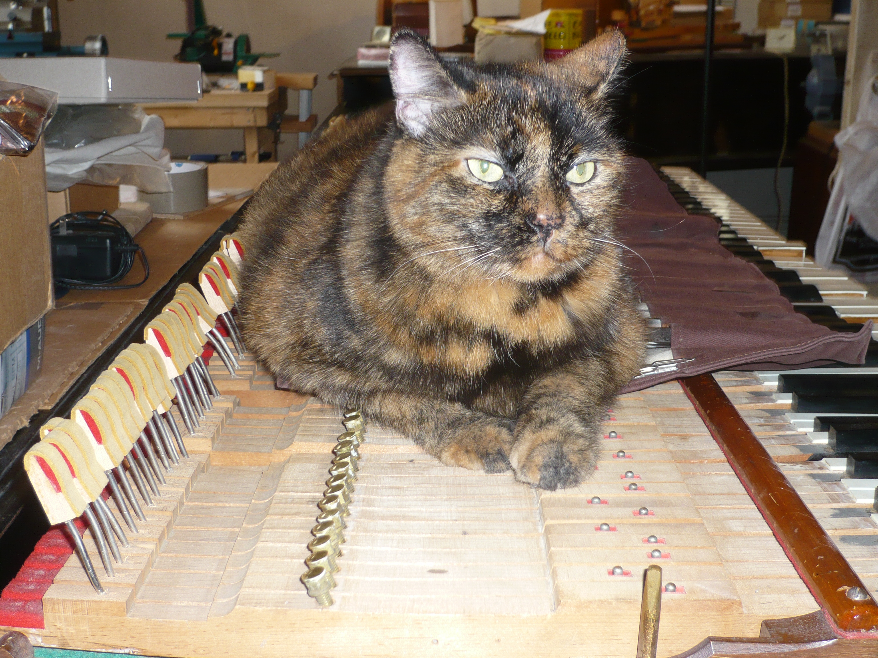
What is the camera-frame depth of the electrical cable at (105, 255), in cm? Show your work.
Edge pixels: (51, 255), (146, 255)
Actual span parallel to the image plane: about 8.8 cm
Span in the image = 146 - 51 = 95 px
Focal length: about 1090 px
Distance from the camera = focal length * actual span / span in the image = 1090 * 8.8 / 95 = 101.0 cm
